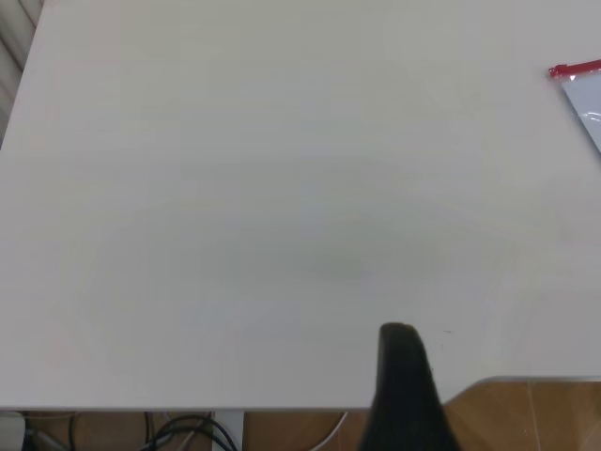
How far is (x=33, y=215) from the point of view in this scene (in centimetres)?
50.8

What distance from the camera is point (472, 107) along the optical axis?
0.560m

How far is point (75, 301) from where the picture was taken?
473 millimetres

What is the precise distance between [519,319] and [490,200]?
110 mm

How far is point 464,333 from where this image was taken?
1.525 feet

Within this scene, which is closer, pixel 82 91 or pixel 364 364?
pixel 364 364

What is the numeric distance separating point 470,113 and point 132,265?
344 mm

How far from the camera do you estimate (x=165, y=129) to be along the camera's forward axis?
1.799 feet

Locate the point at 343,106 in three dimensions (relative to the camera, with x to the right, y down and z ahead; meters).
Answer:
(0.035, -0.123, 0.561)

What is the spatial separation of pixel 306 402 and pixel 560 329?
0.695 ft

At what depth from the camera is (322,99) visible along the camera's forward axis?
0.565 m

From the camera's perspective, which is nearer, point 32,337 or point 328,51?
point 32,337

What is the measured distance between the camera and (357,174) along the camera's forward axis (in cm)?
52.7

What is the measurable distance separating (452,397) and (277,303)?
0.154 m

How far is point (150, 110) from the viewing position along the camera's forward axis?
558mm

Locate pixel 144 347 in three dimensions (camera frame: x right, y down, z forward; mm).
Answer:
(-128, 91, 457)

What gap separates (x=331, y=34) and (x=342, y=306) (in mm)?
297

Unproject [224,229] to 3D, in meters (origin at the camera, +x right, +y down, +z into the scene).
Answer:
(-0.072, -0.002, 0.502)

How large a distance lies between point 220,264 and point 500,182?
0.261 metres

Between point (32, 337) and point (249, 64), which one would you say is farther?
point (249, 64)

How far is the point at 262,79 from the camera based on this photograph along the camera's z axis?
1.888 ft
